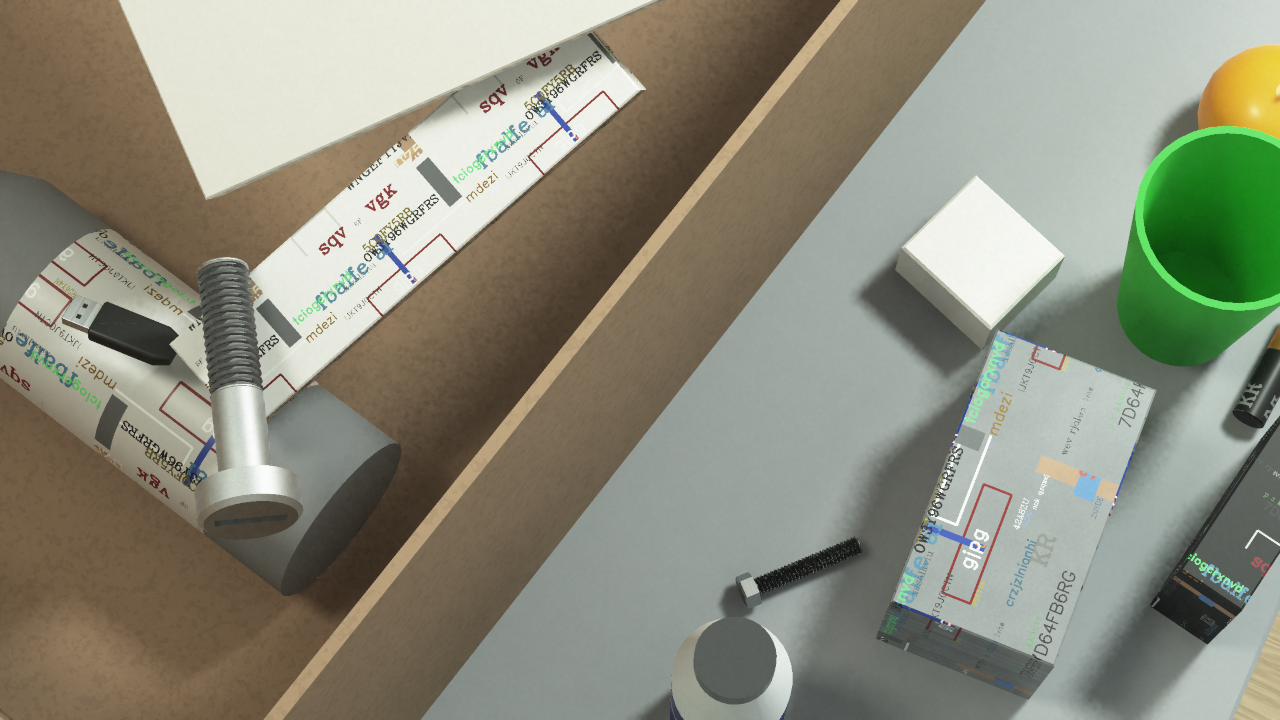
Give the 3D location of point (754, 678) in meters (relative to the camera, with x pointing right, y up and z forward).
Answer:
(0.041, -0.115, 1.001)

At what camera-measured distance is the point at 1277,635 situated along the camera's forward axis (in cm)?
202.6

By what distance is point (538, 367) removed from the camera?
117.1 cm

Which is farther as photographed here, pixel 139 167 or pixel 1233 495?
pixel 139 167

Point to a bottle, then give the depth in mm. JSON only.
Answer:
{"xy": [730, 673], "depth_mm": 1002}

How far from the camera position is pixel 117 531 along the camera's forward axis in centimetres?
115.2

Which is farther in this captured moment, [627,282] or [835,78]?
[835,78]

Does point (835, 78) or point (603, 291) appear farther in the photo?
point (603, 291)

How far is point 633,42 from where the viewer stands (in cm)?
121.4

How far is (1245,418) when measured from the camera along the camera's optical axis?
1.160 m

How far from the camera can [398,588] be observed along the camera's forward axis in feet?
3.077

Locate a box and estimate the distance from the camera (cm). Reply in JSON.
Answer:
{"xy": [420, 210], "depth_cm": 103.8}

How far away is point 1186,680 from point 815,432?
0.601 ft

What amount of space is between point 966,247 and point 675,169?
0.132 meters

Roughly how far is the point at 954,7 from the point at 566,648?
313mm

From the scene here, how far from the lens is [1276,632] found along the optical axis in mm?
2026

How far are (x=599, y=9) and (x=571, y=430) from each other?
155 millimetres

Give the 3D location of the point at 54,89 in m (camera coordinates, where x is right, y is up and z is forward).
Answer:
(-0.255, 0.118, 1.208)

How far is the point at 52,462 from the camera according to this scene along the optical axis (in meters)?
1.160
